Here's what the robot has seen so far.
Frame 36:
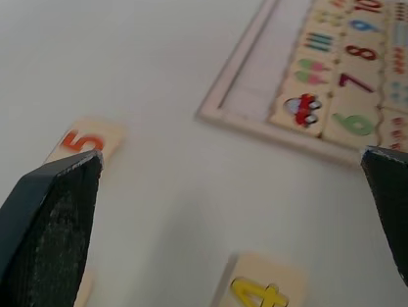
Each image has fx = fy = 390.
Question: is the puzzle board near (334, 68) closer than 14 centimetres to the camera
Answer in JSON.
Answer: {"estimate": false}

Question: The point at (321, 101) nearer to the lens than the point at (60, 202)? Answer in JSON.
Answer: {"estimate": false}

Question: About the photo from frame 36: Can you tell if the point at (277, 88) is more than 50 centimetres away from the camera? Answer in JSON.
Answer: {"estimate": false}

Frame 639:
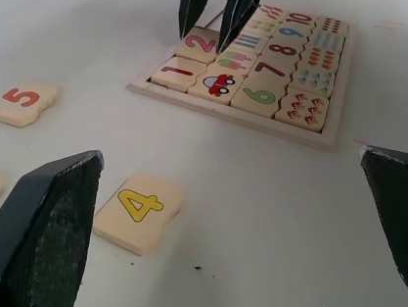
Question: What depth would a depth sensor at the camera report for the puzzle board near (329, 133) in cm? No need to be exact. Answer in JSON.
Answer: {"estimate_cm": 22}

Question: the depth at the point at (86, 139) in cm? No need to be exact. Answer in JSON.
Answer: {"estimate_cm": 20}

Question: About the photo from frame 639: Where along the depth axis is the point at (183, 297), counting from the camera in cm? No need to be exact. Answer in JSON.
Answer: {"estimate_cm": 14}

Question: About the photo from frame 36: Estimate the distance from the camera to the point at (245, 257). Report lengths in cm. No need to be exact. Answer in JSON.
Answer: {"estimate_cm": 16}

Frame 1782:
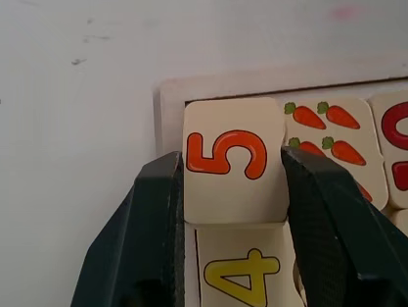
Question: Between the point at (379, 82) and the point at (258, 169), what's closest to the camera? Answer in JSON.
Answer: {"estimate": "point at (258, 169)"}

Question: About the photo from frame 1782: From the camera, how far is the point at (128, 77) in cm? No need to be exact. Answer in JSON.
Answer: {"estimate_cm": 13}

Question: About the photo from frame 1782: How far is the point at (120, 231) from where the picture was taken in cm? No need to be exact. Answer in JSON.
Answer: {"estimate_cm": 7}

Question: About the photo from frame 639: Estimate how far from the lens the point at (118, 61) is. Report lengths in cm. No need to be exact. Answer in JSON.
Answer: {"estimate_cm": 26}

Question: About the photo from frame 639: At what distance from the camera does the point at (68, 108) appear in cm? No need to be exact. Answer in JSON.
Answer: {"estimate_cm": 22}

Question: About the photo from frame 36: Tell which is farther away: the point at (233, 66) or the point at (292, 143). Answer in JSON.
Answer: {"estimate": "point at (233, 66)"}

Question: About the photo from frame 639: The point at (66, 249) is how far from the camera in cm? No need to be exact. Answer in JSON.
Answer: {"estimate_cm": 8}

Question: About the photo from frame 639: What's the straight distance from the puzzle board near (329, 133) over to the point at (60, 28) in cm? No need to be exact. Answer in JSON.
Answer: {"estimate_cm": 21}

